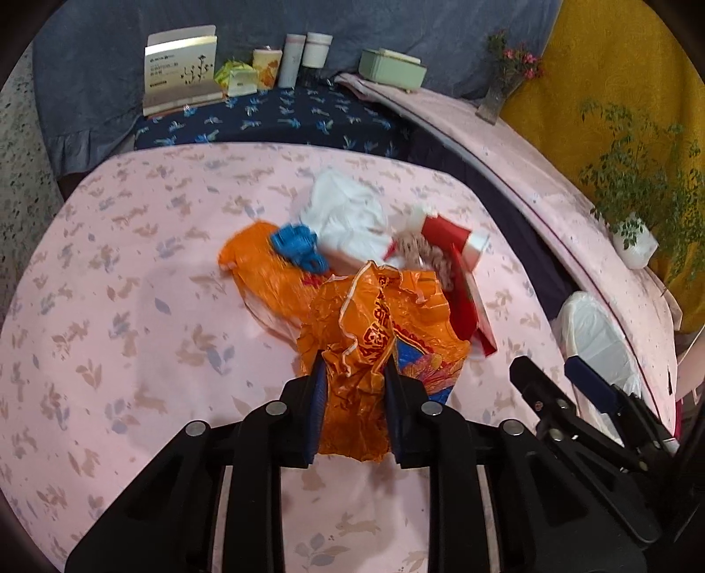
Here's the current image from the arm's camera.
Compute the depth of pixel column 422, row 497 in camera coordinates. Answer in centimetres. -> 14.5 cm.
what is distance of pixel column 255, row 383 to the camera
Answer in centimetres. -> Estimated at 17.0 cm.
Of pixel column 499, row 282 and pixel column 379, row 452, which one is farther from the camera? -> The more distant is pixel column 499, row 282.
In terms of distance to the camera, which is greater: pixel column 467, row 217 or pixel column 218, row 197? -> Probably pixel column 467, row 217.
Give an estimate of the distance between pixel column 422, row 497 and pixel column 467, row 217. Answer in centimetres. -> Just about 35.1 cm.
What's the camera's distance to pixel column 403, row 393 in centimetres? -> Estimated at 8.6 cm.
